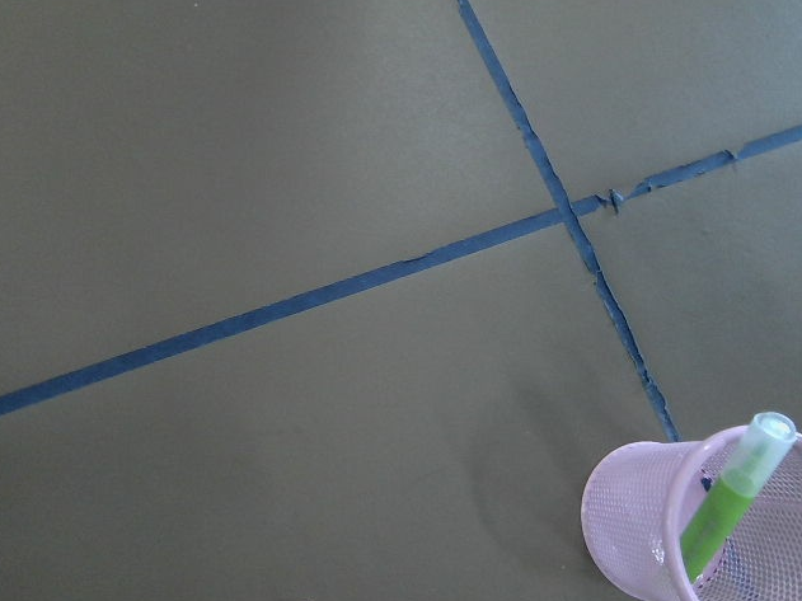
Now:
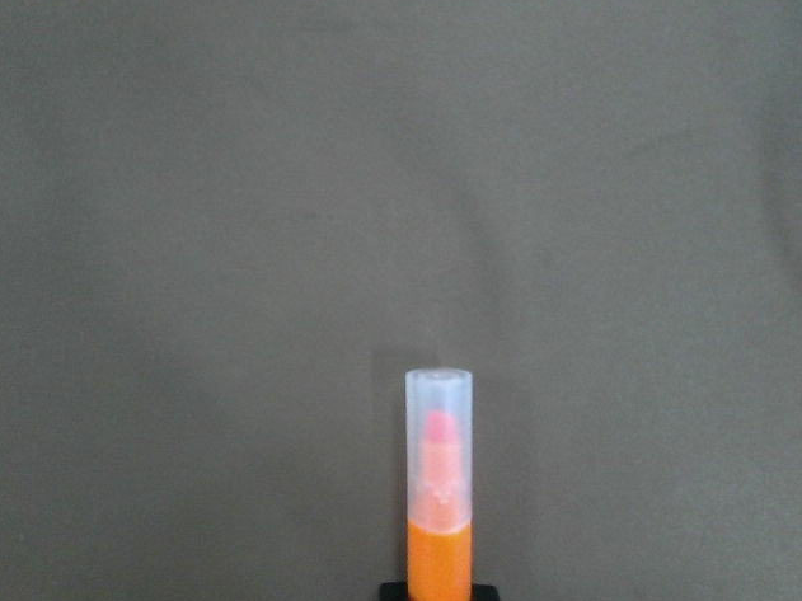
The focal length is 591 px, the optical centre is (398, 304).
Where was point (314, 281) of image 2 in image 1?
[259, 556]
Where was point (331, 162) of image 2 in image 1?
[268, 497]
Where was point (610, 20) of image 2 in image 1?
[392, 425]
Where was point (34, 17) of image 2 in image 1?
[134, 438]
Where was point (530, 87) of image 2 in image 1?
[359, 456]
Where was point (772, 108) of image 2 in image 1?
[469, 458]
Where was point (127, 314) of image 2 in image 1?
[165, 580]
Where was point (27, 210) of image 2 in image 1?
[120, 529]
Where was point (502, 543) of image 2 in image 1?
out of view
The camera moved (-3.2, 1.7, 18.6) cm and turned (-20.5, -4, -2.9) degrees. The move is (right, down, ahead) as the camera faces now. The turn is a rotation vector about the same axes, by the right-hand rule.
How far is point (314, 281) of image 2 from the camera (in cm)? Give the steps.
Same point in image 1: (259, 556)
Lens distortion: small
Without the rotation = (259, 556) rotated by (20.5, 4, 2.9) degrees = (305, 324)
Parallax in y = 324 - 281 = 43 px
Pixels from centre = 324 - 304 = 20 px
Depth = (focal length · move down - pixels from centre · move ahead) / parallax = (591 · 1.7 - 20 · 18.6) / 43 = (1004.7 - 372) / 43 = 632.7 / 43 = 14.7 cm
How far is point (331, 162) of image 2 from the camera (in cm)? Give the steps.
Same point in image 1: (268, 497)
Lens distortion: small
Without the rotation = (268, 497) rotated by (20.5, 4, 2.9) degrees = (312, 273)
Parallax in y = 273 - 162 = 111 px
Pixels from centre = 273 - 304 = -31 px
Depth = (focal length · move down - pixels from centre · move ahead) / parallax = (591 · 1.7 - (-31) · 18.6) / 111 = (1004.7 - (-576.6)) / 111 = 1581.3 / 111 = 14.2 cm
